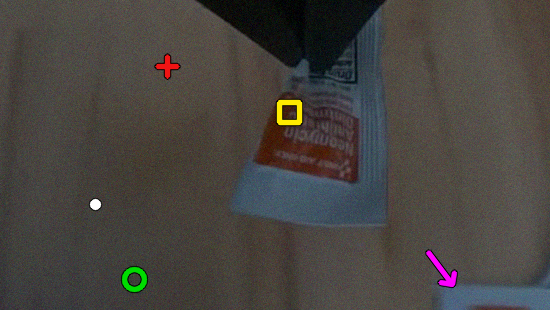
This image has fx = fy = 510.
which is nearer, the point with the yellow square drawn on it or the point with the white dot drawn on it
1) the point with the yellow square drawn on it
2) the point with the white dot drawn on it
1) the point with the yellow square drawn on it
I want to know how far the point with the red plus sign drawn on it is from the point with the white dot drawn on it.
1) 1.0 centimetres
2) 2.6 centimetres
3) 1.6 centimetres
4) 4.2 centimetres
4) 4.2 centimetres
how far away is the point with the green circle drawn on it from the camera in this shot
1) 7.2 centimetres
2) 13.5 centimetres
2) 13.5 centimetres
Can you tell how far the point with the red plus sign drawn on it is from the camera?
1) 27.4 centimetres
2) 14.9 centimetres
2) 14.9 centimetres
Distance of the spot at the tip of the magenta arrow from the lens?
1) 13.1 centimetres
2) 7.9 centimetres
1) 13.1 centimetres
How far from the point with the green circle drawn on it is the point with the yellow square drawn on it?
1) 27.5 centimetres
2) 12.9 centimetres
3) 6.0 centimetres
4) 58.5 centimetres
3) 6.0 centimetres
